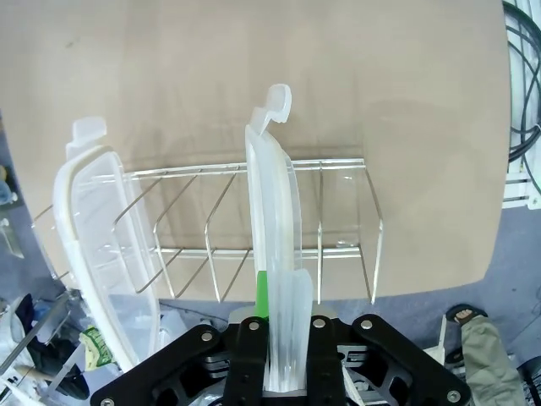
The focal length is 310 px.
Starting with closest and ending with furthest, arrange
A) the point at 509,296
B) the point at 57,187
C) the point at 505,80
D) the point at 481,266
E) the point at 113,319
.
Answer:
the point at 57,187 < the point at 113,319 < the point at 505,80 < the point at 481,266 < the point at 509,296

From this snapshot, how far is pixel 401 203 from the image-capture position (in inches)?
10.45

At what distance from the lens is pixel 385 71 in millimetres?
220

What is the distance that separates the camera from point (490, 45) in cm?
19.1

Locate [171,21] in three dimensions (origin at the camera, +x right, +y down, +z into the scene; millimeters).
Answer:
(-87, -160, 224)

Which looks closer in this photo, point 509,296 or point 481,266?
point 481,266

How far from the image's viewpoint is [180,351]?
0.299 ft

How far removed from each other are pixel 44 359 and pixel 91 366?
0.530 m

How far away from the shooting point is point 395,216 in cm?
27.2

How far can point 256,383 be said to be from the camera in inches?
2.96

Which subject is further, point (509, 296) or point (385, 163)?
point (509, 296)

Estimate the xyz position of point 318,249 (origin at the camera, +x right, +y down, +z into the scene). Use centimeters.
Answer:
(4.6, 4.2, 29.0)

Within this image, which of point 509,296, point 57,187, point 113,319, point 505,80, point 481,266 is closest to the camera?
point 57,187

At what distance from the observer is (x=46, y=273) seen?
1.693 metres

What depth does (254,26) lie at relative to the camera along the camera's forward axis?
219 mm

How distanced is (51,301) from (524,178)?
103.53 inches

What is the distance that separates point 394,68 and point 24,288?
109.34 inches

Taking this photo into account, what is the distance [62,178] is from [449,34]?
298mm

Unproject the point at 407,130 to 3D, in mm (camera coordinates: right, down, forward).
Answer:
(116, -64, 238)

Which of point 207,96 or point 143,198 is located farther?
point 143,198

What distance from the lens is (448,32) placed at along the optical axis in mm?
195

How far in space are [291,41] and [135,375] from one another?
240 mm

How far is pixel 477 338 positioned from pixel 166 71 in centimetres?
167.4
